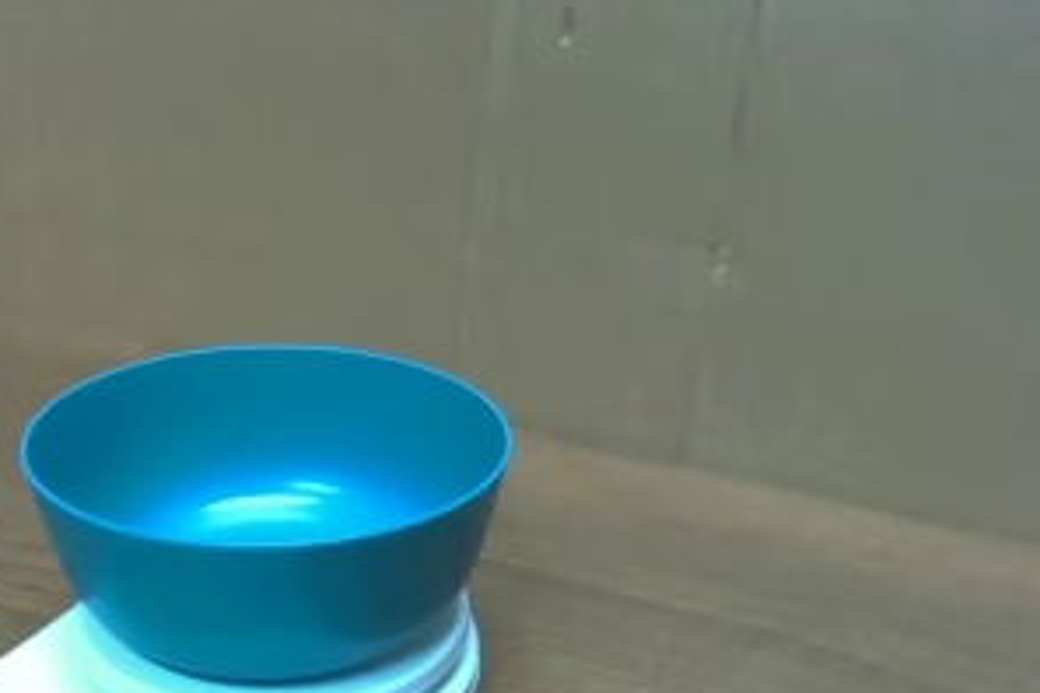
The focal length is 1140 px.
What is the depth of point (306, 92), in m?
0.674
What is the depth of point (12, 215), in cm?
80.8
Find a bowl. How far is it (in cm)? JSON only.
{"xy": [260, 474], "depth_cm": 47.0}
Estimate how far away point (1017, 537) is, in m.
0.580
